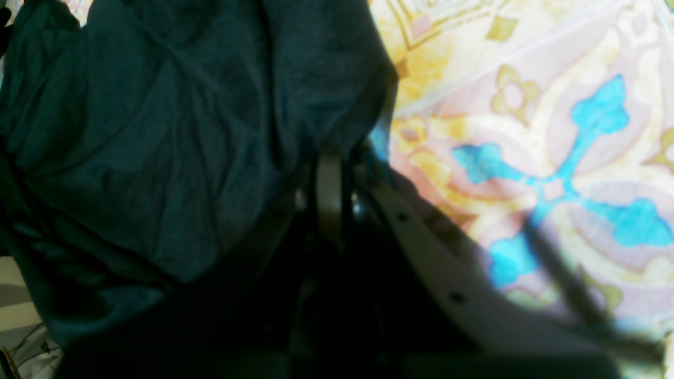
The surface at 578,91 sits 79 mm from the camera.
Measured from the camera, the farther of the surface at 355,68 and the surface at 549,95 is the surface at 355,68.
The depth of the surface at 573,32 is 78 mm.
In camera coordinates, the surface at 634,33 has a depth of 73 mm.
